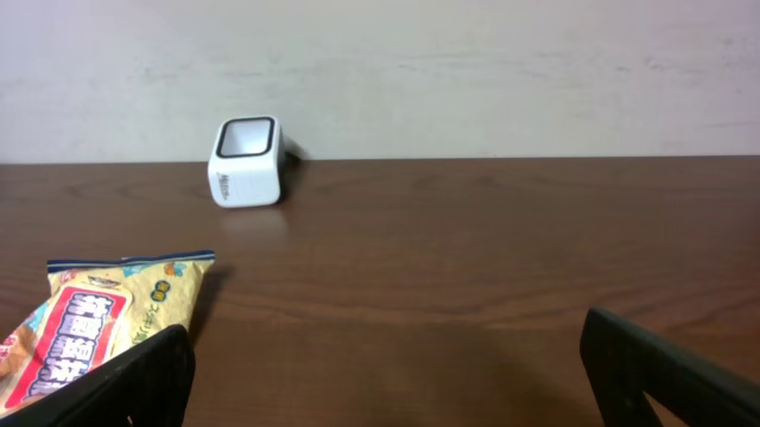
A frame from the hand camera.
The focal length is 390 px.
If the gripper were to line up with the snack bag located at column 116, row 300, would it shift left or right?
left
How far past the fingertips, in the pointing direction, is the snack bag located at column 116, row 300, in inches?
6.7 in
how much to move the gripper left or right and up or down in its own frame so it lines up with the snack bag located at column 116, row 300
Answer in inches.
left by 8.0 in, then down by 4.6 in
